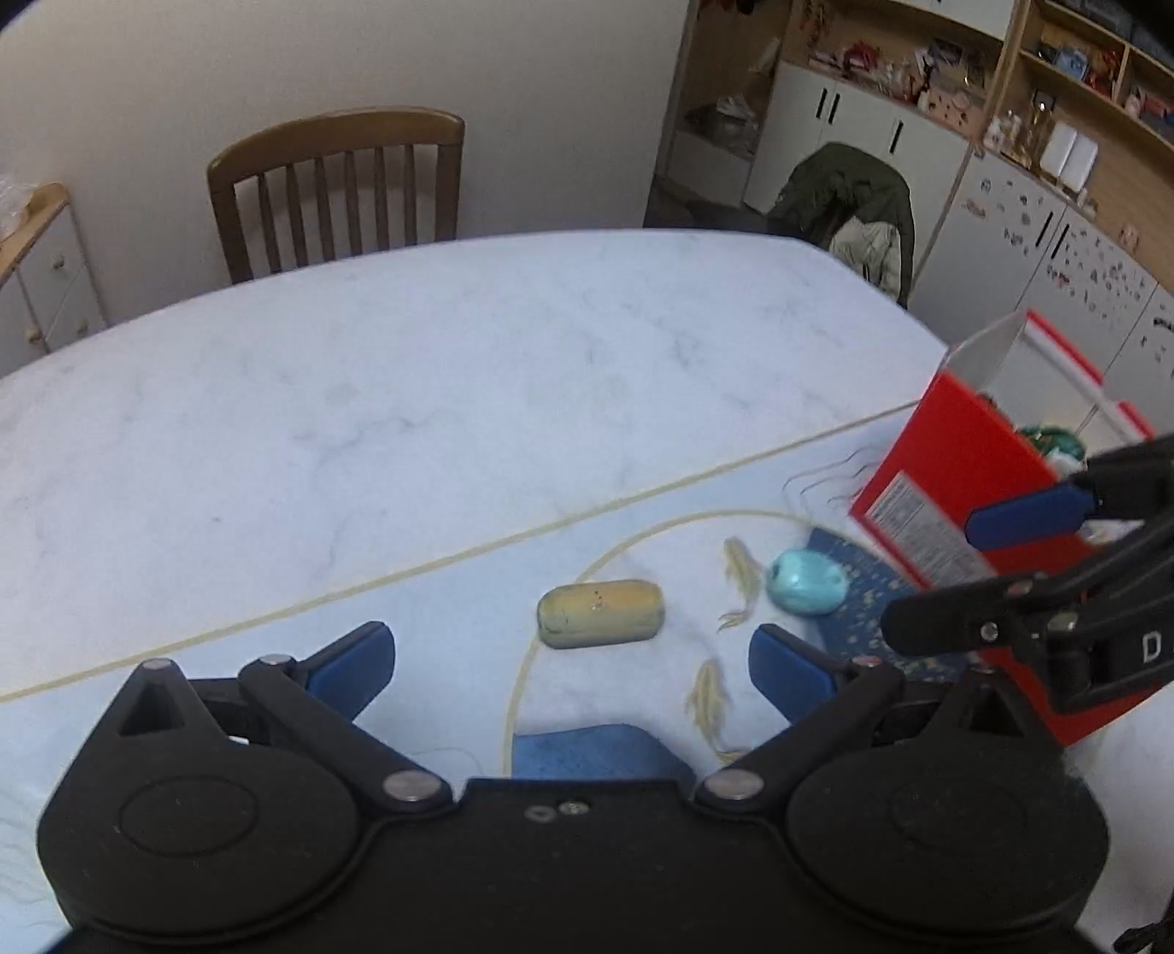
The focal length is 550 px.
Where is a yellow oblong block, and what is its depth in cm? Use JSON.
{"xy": [600, 613], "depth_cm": 21.5}
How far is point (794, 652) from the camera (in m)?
0.116
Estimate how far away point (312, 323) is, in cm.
33.6
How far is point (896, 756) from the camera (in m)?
0.060
